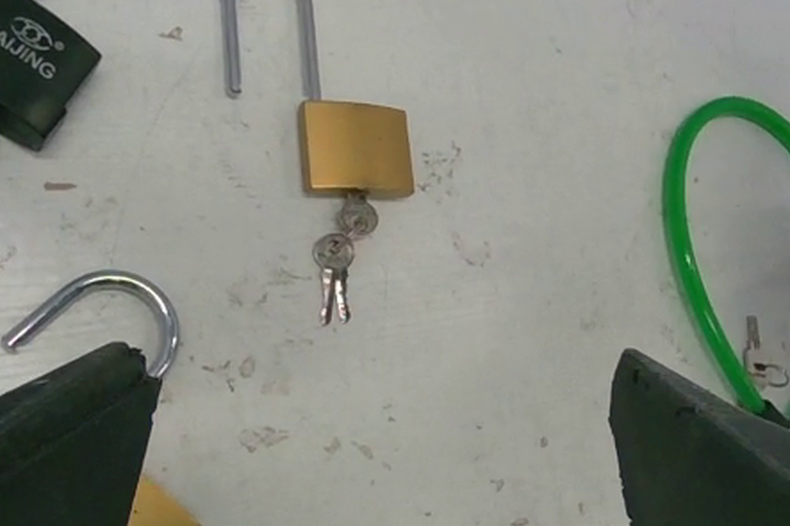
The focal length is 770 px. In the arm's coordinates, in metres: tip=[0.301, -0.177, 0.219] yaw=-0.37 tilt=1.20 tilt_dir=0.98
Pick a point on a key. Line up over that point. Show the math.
Key: pixel (334, 246)
Going straight down, the gripper lands at: (149, 420)
Error right in the image ≈ 0.080 m
Error up in the image ≈ 0.087 m
Image right, in the arm's axes = (cos(yaw), sin(yaw)) = (cos(-0.37), sin(-0.37)) = (0.932, -0.362)
Image up, in the arm's axes = (-sin(yaw), cos(yaw)) = (0.362, 0.932)
Move = error right × image right + error up × image up = 0.080 × (0.932, -0.362) + 0.087 × (0.362, 0.932) = (0.106, 0.052) m
Goal = tip + move = (0.301, -0.177) + (0.106, 0.052) = (0.407, -0.125) m
Length of the move = √(0.106² + 0.052²) = 0.118 m
Lined up before the move (within 0.02 m)? 0.118 ≥ 0.02, so no
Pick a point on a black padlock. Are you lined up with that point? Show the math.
Black padlock: pixel (2, 57)
Going straight down, the gripper lands at: (149, 420)
Error right in the image ≈ -0.075 m
Error up in the image ≈ 0.135 m
Image right, in the arm's axes = (cos(yaw), sin(yaw)) = (cos(-0.37), sin(-0.37)) = (0.932, -0.362)
Image up, in the arm's axes = (-sin(yaw), cos(yaw)) = (0.362, 0.932)
Move = error right × image right + error up × image up = -0.075 × (0.932, -0.362) + 0.135 × (0.362, 0.932) = (-0.021, 0.153) m
Goal = tip + move = (0.301, -0.177) + (-0.021, 0.153) = (0.280, -0.024) m
Length of the move = √((-0.021)² + 0.153²) = 0.154 m
Lined up (within 0.02 m)? 0.154 ≥ 0.02, so no
